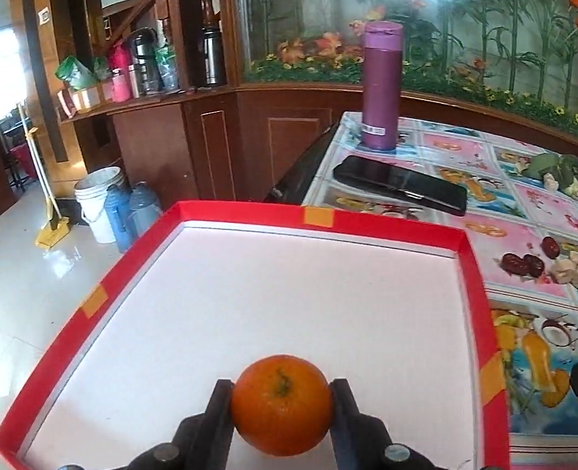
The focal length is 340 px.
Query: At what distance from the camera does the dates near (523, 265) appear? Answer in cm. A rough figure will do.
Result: about 27 cm
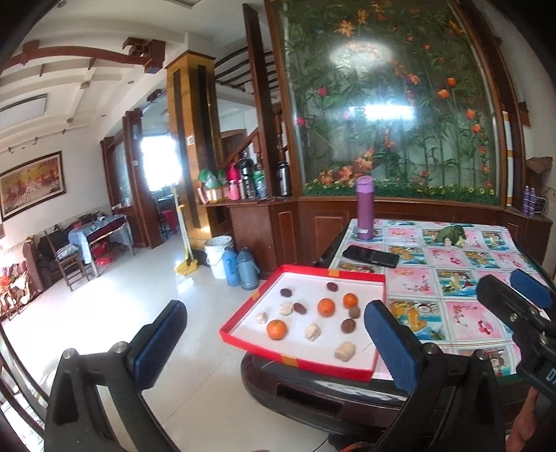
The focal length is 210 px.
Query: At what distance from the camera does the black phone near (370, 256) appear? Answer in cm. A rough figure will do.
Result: about 57 cm
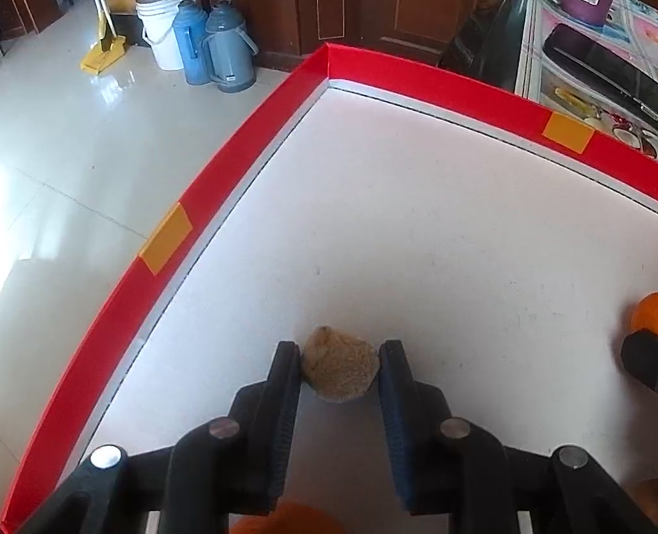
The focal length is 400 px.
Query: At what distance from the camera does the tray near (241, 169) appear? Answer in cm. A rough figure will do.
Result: about 16 cm
